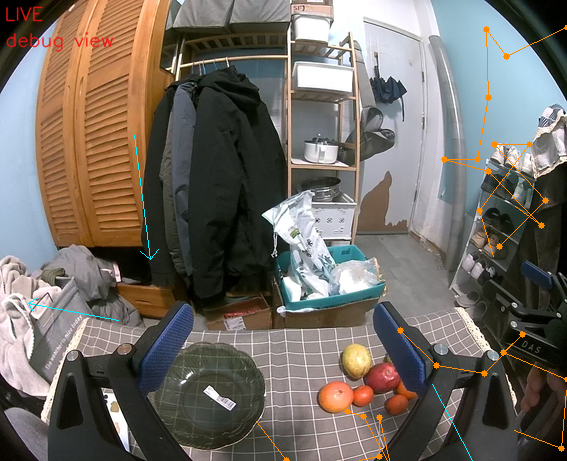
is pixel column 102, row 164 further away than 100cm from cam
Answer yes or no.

no

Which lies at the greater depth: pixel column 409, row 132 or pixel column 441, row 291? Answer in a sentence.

Given pixel column 409, row 132 and pixel column 441, row 291, the farther one from the lens is pixel column 409, row 132.

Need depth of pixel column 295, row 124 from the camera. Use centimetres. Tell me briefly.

The depth of pixel column 295, row 124 is 100.8cm.

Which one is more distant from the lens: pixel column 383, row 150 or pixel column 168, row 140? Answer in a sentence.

Given pixel column 383, row 150 and pixel column 168, row 140, the farther one from the lens is pixel column 383, row 150.

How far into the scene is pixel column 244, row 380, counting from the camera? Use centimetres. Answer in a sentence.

From the look of it, pixel column 244, row 380 is 37.7cm from the camera.

